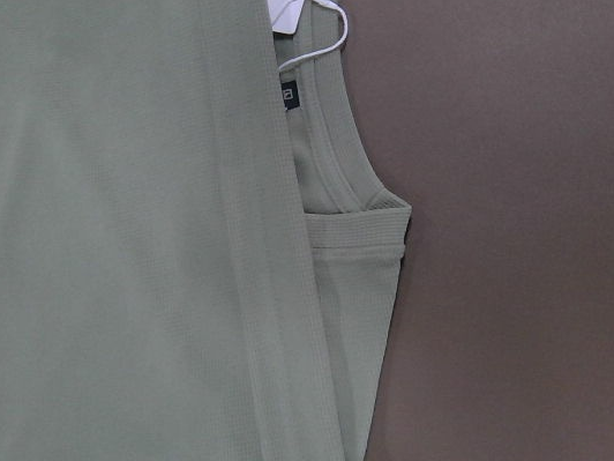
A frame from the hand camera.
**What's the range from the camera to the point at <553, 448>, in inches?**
9.7 inches

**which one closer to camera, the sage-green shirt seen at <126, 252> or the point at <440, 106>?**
the point at <440, 106>

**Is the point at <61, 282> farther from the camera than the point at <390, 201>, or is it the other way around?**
the point at <61, 282>

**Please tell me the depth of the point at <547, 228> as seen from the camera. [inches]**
10.0 inches

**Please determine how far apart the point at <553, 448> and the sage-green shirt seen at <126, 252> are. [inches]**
10.0 inches

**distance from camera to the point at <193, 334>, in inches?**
12.1 inches

